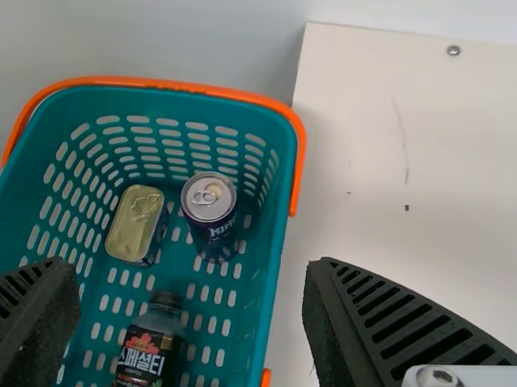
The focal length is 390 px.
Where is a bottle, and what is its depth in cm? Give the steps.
Pixel: (142, 379)
Edges: (118, 359), (174, 375)
Apparent size = √((174 − 118)² + (375 − 359)²) = 58 px
True size ≈ 6.3 cm
Distance = focal length × true size / apparent size = 390 × 6.3 / 58 = 42.4 cm
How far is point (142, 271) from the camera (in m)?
0.523
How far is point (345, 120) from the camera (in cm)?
41.7
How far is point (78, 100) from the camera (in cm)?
40.9
